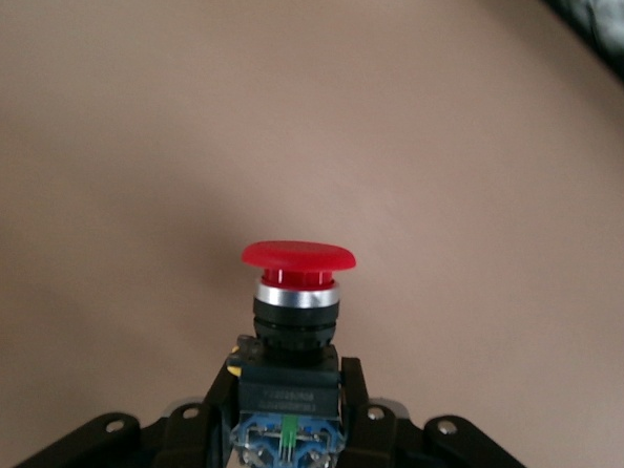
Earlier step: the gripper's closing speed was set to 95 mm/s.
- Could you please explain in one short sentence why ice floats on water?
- Ice floats because it is less dense than liquid water.
- Which one is deeper in the image, the button at column 295, row 297 or the spot at column 556, row 150?
- The spot at column 556, row 150.
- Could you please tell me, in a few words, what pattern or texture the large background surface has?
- Plain, with soft shadows
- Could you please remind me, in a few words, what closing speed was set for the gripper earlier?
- 95 mm/s
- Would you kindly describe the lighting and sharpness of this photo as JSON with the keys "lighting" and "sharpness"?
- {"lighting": "dim", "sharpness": "slightly soft"}
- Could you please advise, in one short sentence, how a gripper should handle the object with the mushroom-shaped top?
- Hold it steadily by its body and avoid pressing down on the top unless you mean to activate it.
